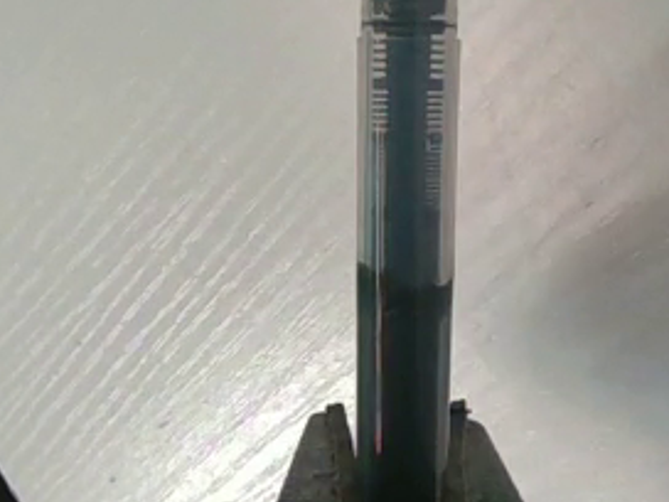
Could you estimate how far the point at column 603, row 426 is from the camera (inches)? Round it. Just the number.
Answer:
6
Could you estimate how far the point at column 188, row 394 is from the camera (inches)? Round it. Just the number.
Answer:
8
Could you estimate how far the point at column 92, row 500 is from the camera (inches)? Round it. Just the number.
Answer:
9
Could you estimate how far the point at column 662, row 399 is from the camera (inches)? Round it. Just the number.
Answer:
6
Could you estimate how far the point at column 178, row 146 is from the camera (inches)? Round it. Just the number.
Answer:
8
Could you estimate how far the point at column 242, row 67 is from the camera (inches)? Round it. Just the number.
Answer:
7
